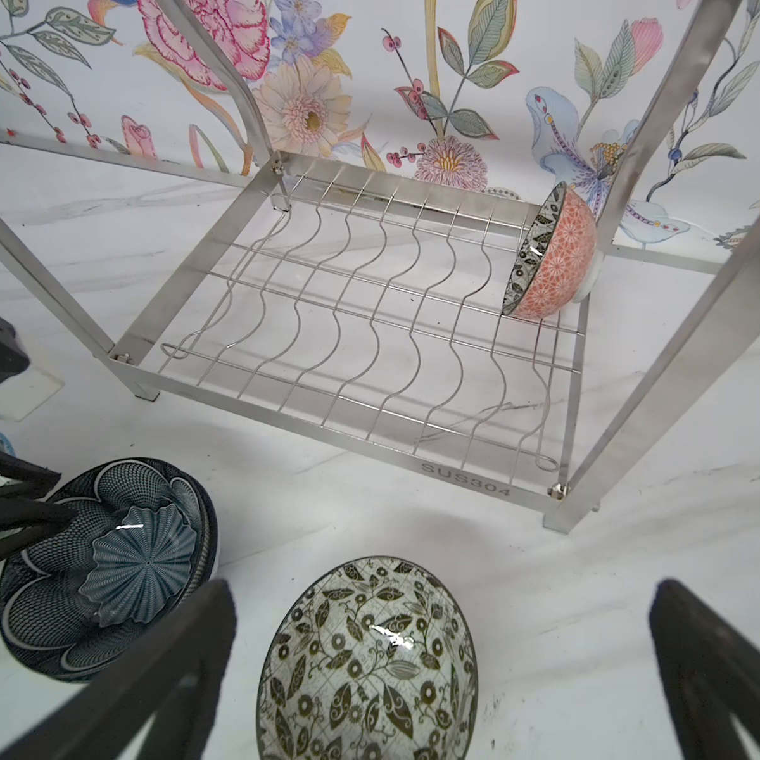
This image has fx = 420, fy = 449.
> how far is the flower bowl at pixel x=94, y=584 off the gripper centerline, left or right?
left by 219 mm
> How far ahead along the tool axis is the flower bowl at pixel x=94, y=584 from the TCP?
123 mm
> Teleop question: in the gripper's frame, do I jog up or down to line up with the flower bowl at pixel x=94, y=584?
down
